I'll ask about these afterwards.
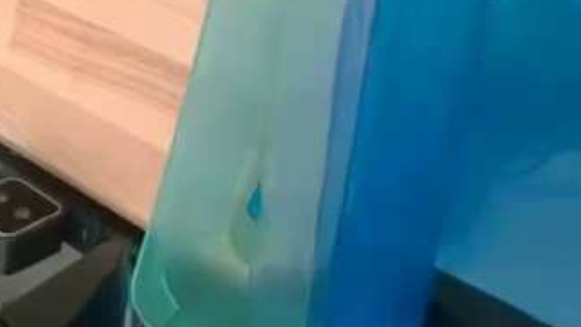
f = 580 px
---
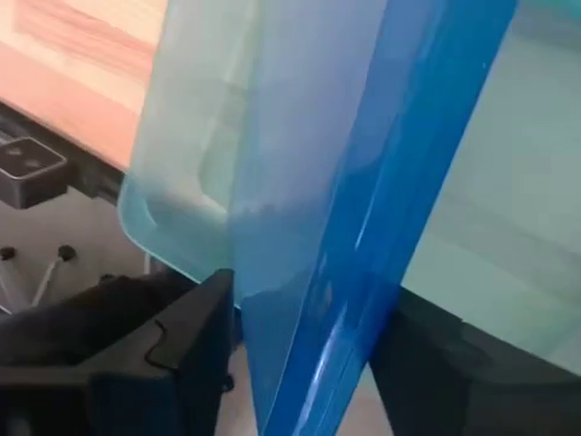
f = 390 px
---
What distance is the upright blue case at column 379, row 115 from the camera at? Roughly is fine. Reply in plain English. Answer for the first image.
That's 8 cm.
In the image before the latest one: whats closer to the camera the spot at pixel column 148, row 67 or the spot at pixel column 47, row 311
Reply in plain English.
The spot at pixel column 47, row 311 is the nearer one.
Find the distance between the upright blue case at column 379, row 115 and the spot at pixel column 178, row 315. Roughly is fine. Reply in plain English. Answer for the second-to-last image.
I'd say 17 cm.
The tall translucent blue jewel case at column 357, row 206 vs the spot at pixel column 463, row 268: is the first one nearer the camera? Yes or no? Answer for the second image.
yes
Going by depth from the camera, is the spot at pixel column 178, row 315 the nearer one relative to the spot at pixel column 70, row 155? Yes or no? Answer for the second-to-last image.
yes
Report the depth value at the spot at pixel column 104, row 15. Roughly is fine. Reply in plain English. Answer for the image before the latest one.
Its depth is about 29 cm.
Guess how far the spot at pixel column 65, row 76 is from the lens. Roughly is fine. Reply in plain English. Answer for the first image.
About 30 cm.
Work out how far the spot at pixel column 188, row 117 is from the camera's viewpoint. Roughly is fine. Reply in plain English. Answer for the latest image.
25 cm.
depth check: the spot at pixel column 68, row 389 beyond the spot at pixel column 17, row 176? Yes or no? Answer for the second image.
no
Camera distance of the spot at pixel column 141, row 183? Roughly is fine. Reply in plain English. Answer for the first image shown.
Looks like 30 cm.
